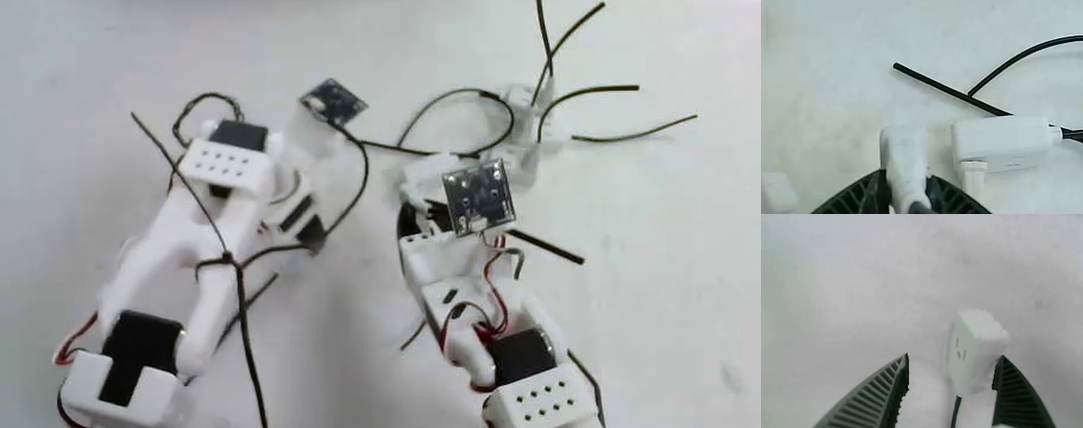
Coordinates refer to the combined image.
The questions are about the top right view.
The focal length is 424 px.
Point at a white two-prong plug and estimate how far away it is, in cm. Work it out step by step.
Location: (899, 162)
Opposite edges: (887, 179), (926, 177)
Size in the image = √((926 − 887)² + (179 − 177)²) = 39 px
Real size ≈ 1.3 cm
Depth = focal length × real size ÷ size in the image = 424 × 1.3 ÷ 39 = 14.1 cm
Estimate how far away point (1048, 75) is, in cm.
27.0
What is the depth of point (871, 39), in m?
0.296
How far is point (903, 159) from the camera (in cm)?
13.7
